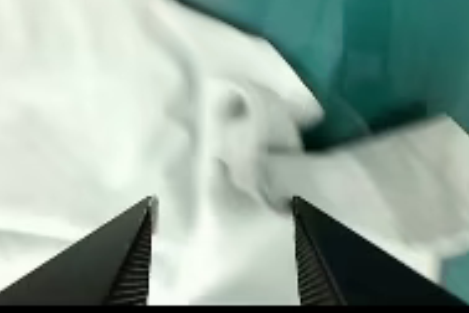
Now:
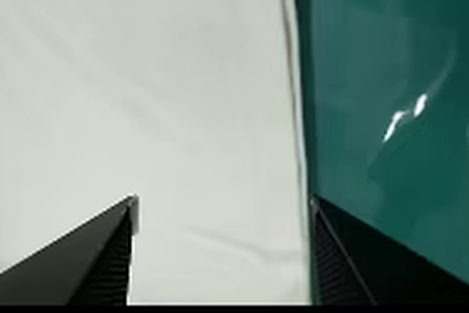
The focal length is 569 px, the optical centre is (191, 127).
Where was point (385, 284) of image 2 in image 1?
on the gripper
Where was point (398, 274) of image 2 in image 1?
on the gripper
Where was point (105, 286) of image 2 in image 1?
on the gripper
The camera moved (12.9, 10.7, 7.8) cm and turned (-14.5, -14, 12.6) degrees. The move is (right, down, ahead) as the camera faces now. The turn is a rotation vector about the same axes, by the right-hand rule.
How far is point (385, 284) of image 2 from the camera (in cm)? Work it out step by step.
In image 1: it moves with the camera, so can't triangulate
Estimated depth ≈ 12.4 cm
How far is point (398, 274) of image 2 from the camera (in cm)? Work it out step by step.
In image 1: it moves with the camera, so can't triangulate
Estimated depth ≈ 12.0 cm
